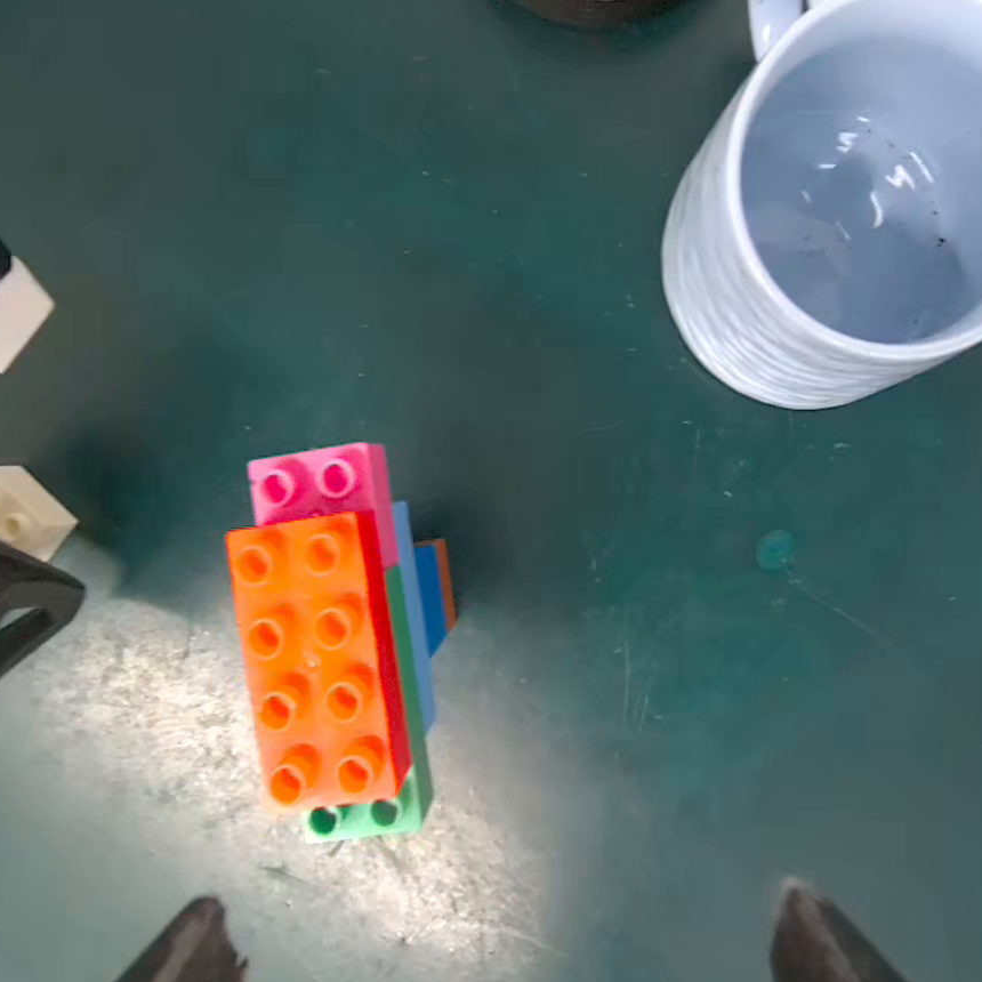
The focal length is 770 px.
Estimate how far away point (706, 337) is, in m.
0.258
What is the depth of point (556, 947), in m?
0.298
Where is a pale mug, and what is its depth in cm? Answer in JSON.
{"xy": [875, 218], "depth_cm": 27.6}
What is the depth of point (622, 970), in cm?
29.7
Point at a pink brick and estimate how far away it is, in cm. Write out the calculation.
Position in the image: (304, 484)
Edge pixels: (250, 485), (389, 481)
Apparent size = √((389 - 250)² + (485 - 481)²) = 139 px
Physical size ≈ 3.6 cm
Distance from the camera = focal length × physical size / apparent size = 770 × 3.6 / 139 = 19.9 cm
